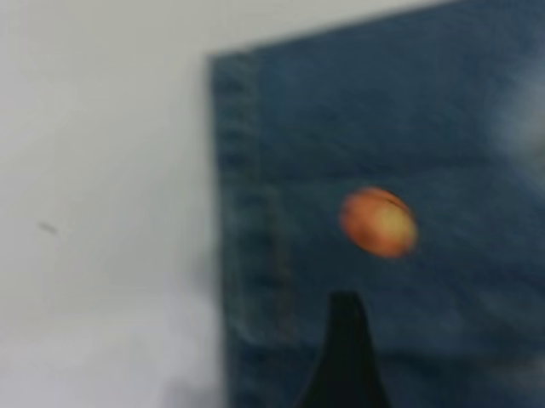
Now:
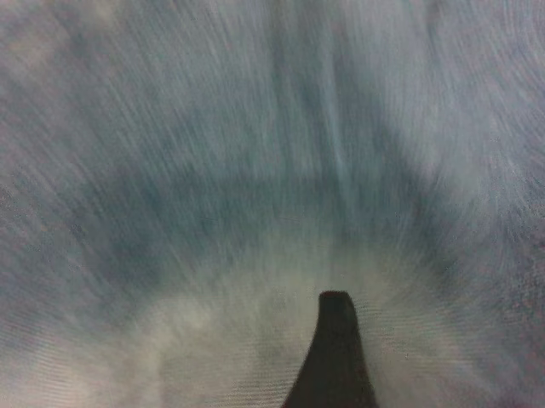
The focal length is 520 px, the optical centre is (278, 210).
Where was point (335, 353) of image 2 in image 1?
on the gripper
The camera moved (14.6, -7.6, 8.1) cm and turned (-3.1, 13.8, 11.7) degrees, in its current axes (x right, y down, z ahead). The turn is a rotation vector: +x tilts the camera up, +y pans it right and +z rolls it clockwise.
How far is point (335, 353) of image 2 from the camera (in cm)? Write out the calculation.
Same point in image 1: it moves with the camera, so can't triangulate
Depth by eye ~ 9.8 cm
